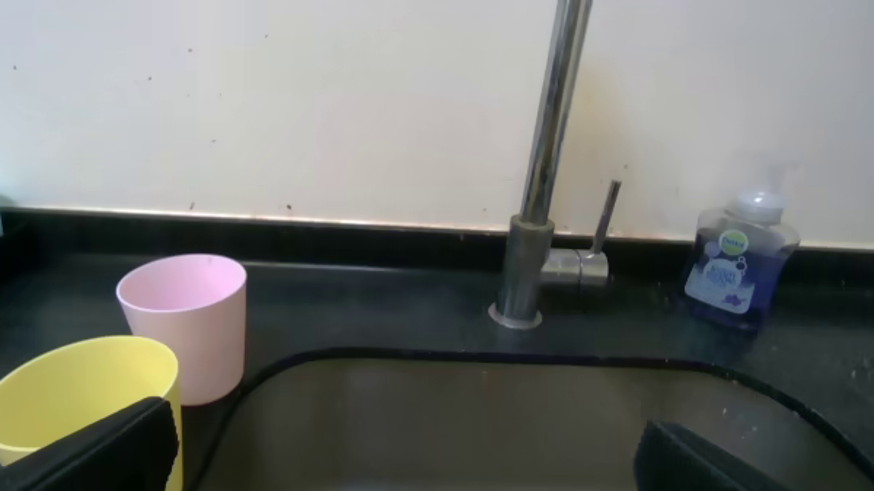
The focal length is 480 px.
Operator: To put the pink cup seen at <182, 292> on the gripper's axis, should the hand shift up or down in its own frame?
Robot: down
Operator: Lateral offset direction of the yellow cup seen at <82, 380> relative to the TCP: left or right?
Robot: left
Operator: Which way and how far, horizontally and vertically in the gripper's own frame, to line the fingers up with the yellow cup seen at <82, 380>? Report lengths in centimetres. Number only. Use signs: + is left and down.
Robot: (17.0, 9.2)
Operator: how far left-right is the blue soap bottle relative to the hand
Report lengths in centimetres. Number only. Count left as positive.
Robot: -29.7
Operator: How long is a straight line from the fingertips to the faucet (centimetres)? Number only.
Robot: 33.1
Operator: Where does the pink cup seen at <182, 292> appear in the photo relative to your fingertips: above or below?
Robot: above
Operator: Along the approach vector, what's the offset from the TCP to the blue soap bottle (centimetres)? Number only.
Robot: 31.6
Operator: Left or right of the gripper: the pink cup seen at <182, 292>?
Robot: left
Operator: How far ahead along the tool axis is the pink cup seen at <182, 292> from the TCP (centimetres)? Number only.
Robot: 21.6
